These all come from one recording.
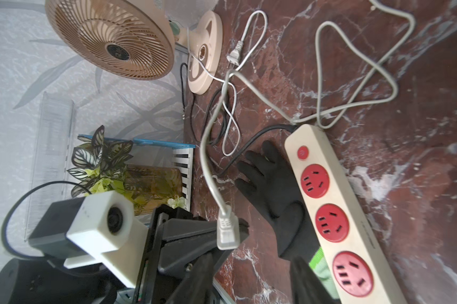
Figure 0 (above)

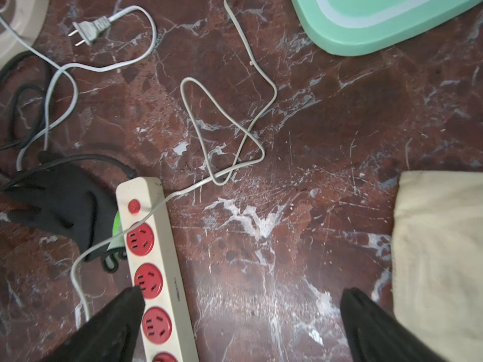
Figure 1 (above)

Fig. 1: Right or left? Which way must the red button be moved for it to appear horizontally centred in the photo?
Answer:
Right.
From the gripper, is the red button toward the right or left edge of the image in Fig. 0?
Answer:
Right.
